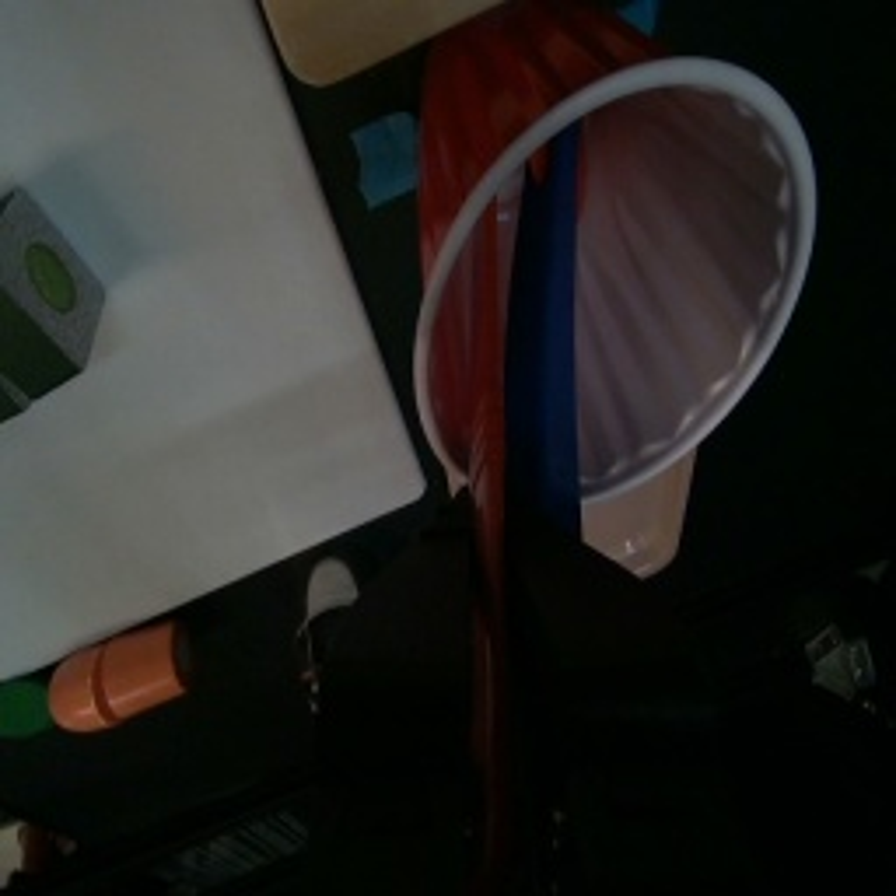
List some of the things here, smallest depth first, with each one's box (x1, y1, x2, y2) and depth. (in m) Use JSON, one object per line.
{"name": "green tissue box", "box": [0, 189, 105, 420], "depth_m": 0.190}
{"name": "green round object", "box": [24, 242, 77, 315], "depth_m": 0.194}
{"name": "blue tape piece", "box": [350, 112, 416, 210], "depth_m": 0.212}
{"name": "white board", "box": [0, 0, 424, 679], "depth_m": 0.266}
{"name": "green round object", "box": [0, 679, 52, 738], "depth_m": 0.348}

